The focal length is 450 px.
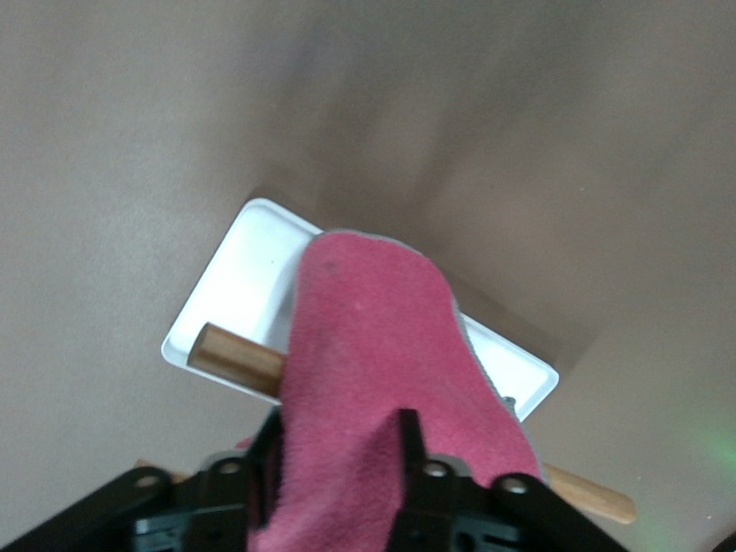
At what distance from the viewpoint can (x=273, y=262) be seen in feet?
0.77

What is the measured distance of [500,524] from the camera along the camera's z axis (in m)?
0.10

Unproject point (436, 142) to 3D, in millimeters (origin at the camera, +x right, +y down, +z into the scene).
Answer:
(33, -71, 227)

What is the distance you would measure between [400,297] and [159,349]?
0.475ft

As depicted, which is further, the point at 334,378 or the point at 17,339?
the point at 17,339

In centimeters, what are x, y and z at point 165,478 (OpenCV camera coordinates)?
(-5.3, 5.0, 11.3)

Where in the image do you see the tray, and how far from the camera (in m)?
(247, 288), 0.237 m

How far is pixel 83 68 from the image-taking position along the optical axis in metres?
0.18

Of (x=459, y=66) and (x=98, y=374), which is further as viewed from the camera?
(x=98, y=374)

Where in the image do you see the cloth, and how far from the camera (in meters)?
(368, 323), 0.168 meters

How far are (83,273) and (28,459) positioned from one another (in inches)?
5.08

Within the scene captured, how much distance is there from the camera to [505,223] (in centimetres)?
25.6

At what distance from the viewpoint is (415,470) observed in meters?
0.12

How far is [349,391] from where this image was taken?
5.67 inches

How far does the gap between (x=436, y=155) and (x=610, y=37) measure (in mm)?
104

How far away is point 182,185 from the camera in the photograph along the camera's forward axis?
0.692ft

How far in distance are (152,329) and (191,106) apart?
0.12m

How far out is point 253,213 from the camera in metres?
0.22

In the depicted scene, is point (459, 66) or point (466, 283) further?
point (466, 283)
